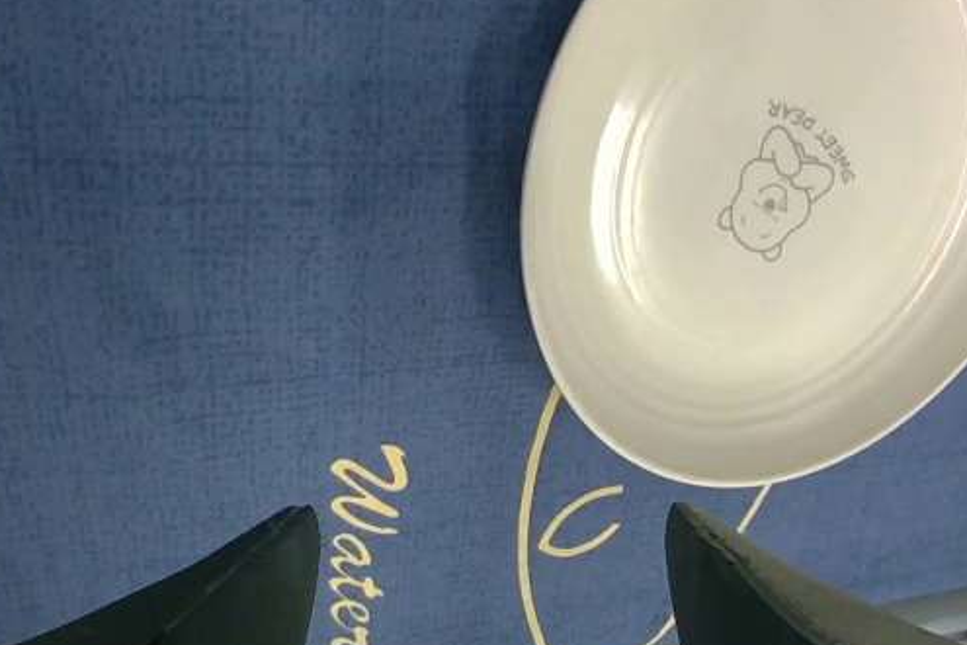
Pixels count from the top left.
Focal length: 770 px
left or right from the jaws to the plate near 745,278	right
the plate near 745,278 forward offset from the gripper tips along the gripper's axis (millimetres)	123
